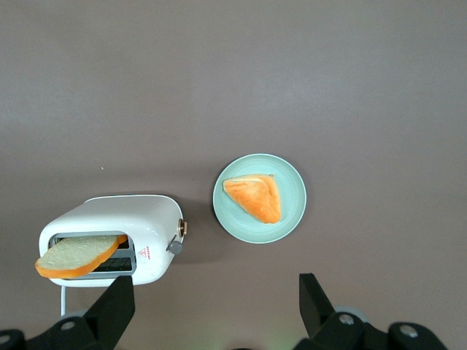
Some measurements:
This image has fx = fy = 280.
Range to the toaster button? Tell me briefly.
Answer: About 49.8 centimetres from the camera.
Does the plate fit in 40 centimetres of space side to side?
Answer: Yes.
